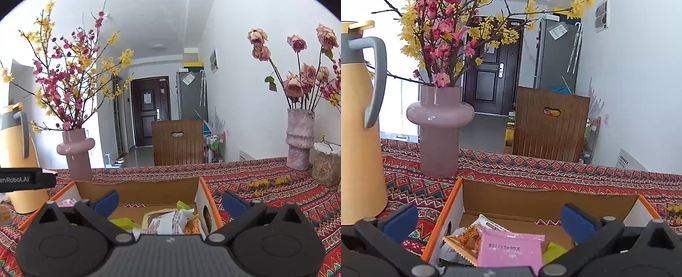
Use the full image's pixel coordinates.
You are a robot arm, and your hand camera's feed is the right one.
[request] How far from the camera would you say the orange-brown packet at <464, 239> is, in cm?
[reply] 21.9
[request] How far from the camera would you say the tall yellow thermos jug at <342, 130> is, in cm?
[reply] 23.9
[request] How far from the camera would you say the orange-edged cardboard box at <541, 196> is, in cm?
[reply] 35.5
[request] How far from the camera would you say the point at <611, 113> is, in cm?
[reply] 177.5
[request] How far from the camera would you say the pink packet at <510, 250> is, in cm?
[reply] 19.5
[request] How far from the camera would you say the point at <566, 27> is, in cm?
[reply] 273.9
